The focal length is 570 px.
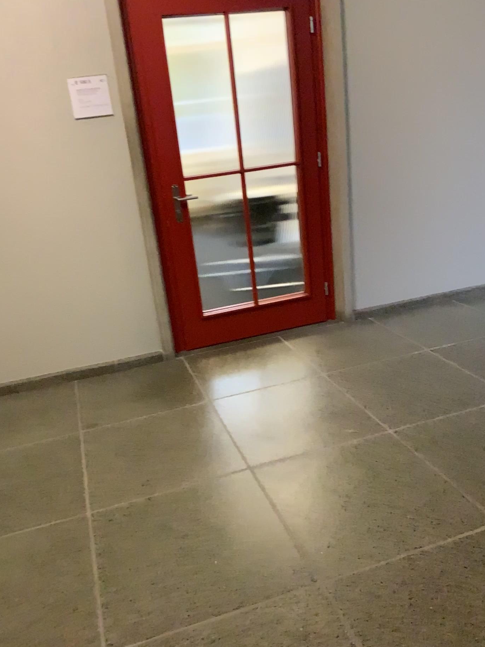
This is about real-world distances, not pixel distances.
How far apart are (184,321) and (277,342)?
0.63 m

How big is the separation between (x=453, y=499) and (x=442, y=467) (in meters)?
0.21

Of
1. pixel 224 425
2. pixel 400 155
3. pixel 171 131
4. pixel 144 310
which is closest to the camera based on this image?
pixel 224 425

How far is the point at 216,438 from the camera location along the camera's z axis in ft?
8.81

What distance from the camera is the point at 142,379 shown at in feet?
11.2

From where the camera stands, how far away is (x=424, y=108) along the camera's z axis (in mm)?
3730

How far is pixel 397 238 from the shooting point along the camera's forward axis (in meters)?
3.96

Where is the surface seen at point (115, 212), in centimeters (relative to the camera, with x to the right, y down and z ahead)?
(-75, -66, 332)

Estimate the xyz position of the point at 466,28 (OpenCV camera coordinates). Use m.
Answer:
(1.45, -1.91, 3.66)

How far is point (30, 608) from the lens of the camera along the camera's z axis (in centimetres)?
180

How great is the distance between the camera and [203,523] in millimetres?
2103

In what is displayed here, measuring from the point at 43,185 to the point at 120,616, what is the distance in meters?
2.31

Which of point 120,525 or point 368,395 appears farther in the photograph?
point 368,395

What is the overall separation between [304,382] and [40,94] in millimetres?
2109

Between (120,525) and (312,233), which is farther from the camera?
(312,233)

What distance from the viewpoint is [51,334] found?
11.2ft

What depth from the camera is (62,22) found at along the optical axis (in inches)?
116

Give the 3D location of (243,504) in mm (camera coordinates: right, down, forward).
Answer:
(3, 698, 2188)

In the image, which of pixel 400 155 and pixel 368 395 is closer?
pixel 368 395

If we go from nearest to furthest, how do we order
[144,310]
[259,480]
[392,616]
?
1. [392,616]
2. [259,480]
3. [144,310]

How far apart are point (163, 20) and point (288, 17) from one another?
0.75 metres

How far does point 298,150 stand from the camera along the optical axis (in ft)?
11.8

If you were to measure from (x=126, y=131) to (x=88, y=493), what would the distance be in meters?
2.00
